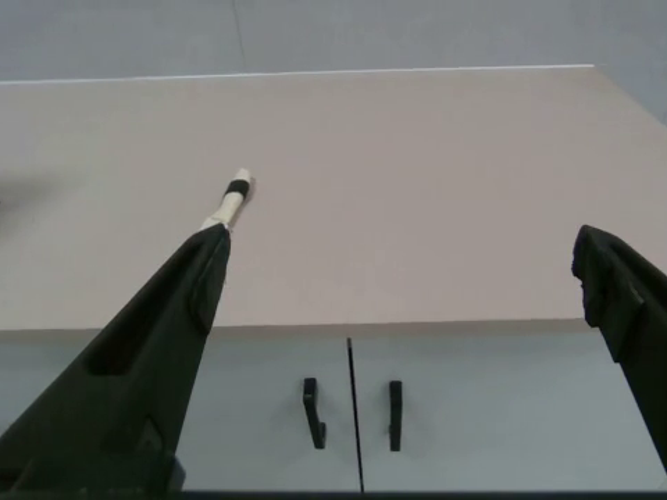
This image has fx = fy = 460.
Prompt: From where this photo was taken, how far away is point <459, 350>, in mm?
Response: 384

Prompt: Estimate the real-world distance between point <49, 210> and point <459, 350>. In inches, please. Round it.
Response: 17

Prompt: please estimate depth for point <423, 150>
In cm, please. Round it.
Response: 52

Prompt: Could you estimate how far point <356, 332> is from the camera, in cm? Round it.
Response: 36

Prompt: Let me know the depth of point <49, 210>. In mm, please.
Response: 481

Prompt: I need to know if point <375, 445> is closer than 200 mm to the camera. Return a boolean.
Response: false

